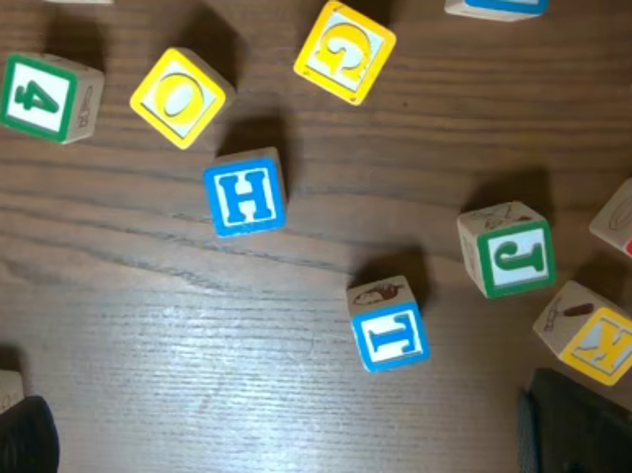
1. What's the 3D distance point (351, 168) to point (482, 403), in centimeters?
Looks like 14.4 centimeters.
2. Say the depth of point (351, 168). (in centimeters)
About 24.7 centimeters from the camera.
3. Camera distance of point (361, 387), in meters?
Roughly 0.283 meters.
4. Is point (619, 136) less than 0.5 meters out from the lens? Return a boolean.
true
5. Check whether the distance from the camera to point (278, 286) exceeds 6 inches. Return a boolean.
true
